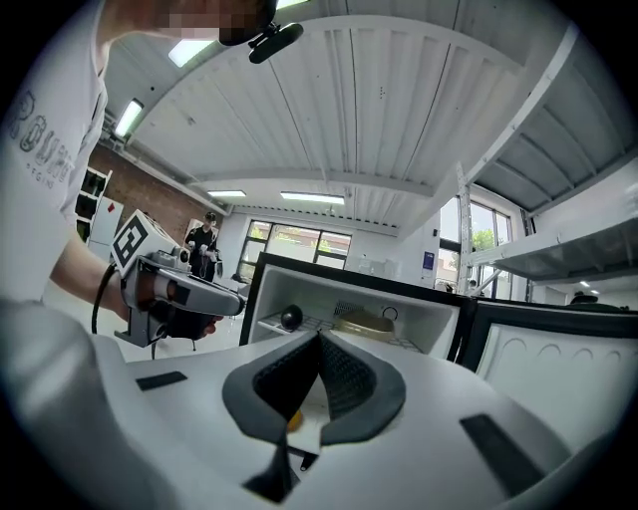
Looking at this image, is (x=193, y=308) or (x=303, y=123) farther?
(x=303, y=123)

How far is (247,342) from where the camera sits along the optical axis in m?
0.26

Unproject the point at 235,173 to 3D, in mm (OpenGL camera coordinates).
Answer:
(-1751, 1661, -2685)

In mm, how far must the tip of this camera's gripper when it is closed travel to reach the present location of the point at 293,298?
330

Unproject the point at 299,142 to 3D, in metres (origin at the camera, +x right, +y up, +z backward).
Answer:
(-0.288, 1.571, -1.848)

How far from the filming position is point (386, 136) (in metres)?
1.43

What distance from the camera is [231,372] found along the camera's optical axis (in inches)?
1.74

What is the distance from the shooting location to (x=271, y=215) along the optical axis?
455.3cm

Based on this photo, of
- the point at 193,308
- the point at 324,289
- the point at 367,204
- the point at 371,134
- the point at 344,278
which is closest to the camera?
the point at 193,308

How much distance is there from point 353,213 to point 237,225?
12.099ft

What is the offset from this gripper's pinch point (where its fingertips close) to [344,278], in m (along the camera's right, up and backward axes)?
(0.049, 0.010, -0.146)

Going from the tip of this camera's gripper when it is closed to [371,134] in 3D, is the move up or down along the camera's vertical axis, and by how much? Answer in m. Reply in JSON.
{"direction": "up", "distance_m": 1.465}

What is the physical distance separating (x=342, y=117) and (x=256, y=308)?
1965 mm

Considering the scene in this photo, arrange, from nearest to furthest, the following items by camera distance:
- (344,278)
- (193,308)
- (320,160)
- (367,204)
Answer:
(193,308) → (344,278) → (320,160) → (367,204)

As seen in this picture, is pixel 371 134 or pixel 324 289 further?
pixel 371 134

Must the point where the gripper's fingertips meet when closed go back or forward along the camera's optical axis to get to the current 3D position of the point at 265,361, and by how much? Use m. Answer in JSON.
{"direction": "back", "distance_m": 0.048}

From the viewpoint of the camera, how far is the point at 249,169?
2624mm

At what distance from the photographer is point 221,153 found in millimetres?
2199

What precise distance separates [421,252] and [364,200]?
2232 millimetres

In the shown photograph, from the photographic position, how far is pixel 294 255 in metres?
4.34

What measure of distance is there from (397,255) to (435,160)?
265.6cm

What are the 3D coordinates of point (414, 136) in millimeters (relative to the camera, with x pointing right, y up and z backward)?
(1081, 1337, -1299)

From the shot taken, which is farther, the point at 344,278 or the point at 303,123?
the point at 303,123

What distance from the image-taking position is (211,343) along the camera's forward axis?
155.4cm

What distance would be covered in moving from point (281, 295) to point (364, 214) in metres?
3.61

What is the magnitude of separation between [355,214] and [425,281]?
2.59 meters

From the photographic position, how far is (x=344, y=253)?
13.507 feet
